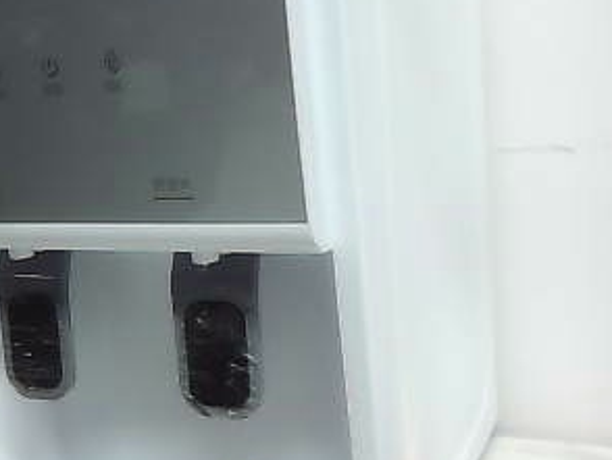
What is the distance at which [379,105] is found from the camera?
0.403 meters

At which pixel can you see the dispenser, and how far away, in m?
(175, 28), 0.364 m

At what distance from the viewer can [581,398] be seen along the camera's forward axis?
0.633 m

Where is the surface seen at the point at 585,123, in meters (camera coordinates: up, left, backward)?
(0.063, -0.167, -0.587)

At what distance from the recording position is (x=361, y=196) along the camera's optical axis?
38.6cm

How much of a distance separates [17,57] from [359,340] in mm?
187

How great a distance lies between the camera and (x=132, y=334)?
1.568 feet

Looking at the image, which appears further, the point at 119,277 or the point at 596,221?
the point at 596,221

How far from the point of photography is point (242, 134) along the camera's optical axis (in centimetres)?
36.8

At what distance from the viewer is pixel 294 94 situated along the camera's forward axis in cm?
35.9

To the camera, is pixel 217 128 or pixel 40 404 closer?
pixel 217 128

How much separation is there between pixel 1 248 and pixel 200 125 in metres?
0.152

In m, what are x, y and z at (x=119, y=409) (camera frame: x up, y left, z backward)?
(-0.096, 0.100, -0.501)

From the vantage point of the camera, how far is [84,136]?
39.3 centimetres

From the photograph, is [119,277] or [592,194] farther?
[592,194]

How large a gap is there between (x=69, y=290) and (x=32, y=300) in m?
0.025

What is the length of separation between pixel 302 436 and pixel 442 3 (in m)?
0.230

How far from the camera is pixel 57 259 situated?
1.485 ft
